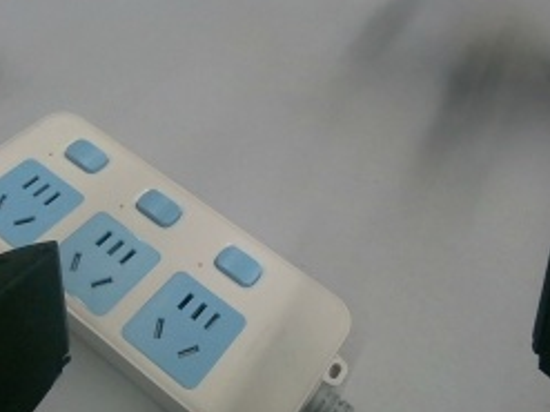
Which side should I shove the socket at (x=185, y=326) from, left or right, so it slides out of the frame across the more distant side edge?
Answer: left
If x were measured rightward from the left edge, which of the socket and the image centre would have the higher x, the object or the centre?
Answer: the centre
